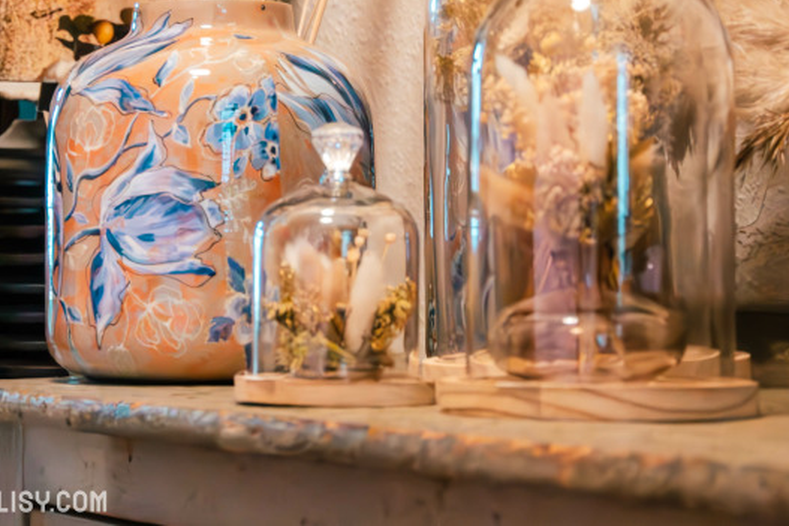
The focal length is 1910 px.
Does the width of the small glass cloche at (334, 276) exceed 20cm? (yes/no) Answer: no
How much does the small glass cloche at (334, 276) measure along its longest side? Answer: approximately 13.0cm
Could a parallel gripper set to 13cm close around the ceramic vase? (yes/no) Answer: no
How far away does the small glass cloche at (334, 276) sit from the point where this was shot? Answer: approximately 98.2cm
